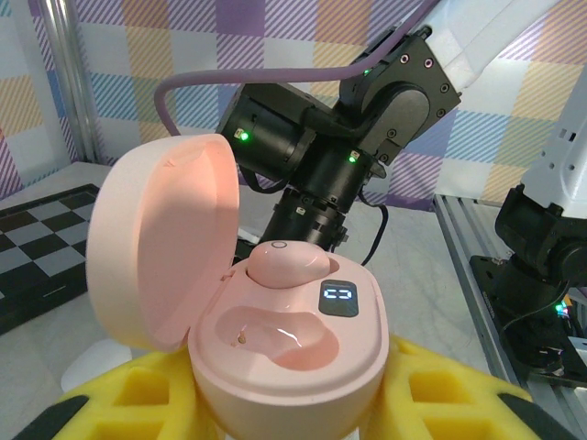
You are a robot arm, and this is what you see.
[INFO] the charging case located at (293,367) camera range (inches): 2.5
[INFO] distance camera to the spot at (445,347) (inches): 14.8
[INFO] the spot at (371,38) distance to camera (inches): 23.7
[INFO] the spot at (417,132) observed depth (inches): 10.1
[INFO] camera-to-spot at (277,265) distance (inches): 3.3
